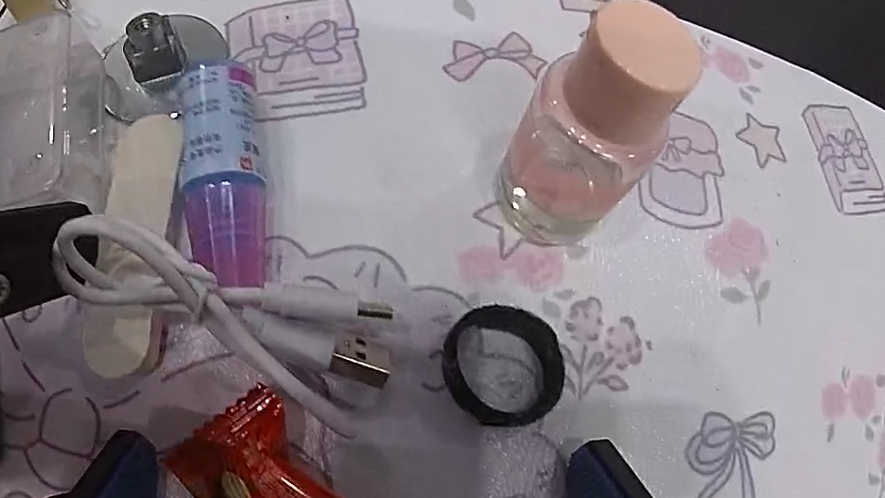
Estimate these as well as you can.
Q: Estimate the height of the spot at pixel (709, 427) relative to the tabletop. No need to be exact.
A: 0 cm
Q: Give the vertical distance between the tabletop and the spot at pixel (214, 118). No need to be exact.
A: 2 cm
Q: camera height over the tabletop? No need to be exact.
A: 12 cm
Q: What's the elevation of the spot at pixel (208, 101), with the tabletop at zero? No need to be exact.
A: 2 cm
